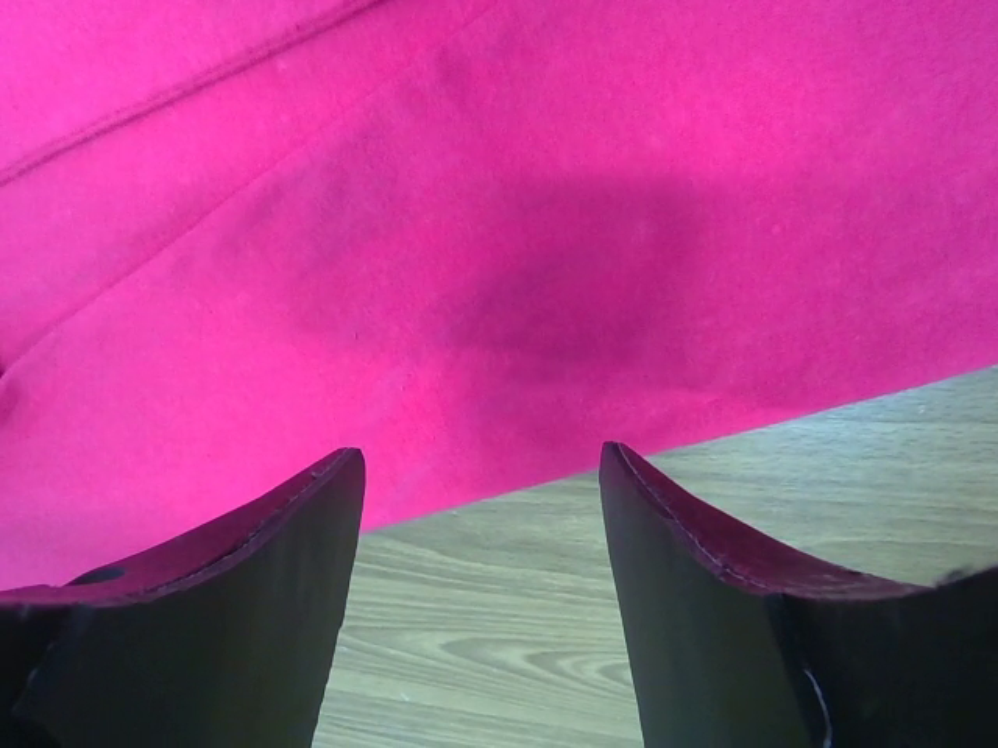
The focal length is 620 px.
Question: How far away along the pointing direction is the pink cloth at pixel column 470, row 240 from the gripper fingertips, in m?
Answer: Ignoring sideways offset, the pink cloth at pixel column 470, row 240 is ahead of the fingertips along the approach axis by 0.056 metres.

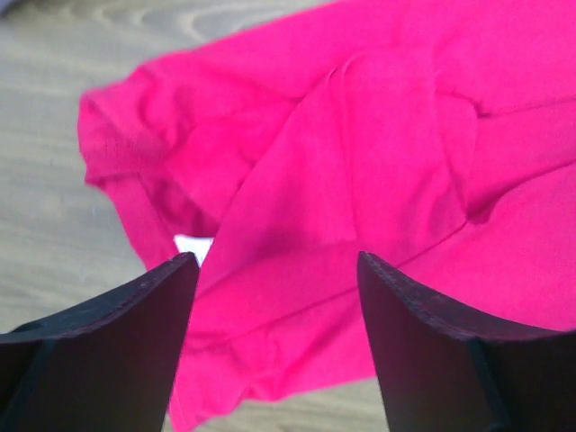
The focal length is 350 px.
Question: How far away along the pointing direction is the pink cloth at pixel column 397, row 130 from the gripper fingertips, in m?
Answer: Ignoring sideways offset, the pink cloth at pixel column 397, row 130 is ahead of the fingertips along the approach axis by 0.103 metres.

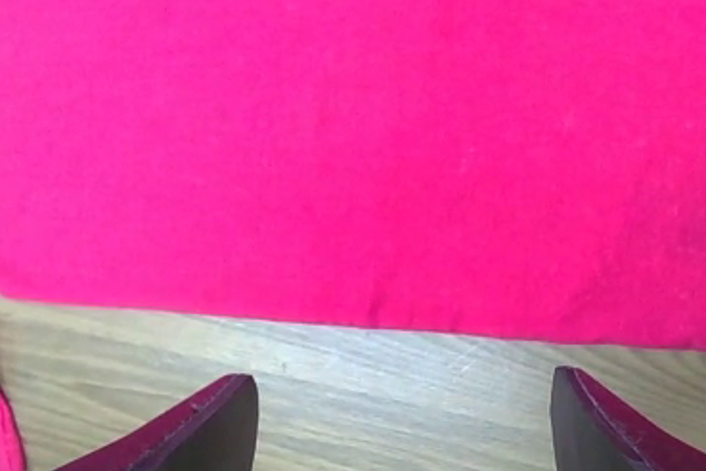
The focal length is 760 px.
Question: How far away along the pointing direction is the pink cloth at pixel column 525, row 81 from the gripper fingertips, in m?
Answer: Ignoring sideways offset, the pink cloth at pixel column 525, row 81 is ahead of the fingertips along the approach axis by 0.163 metres.

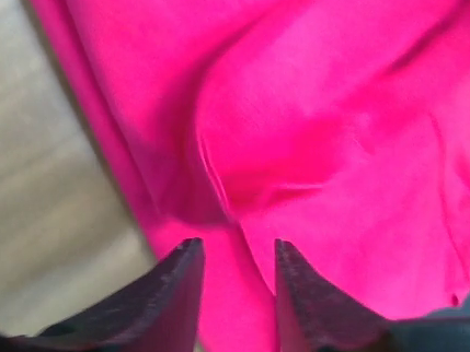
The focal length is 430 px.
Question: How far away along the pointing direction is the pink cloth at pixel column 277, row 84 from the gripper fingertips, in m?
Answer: Ignoring sideways offset, the pink cloth at pixel column 277, row 84 is ahead of the fingertips along the approach axis by 0.065 metres.

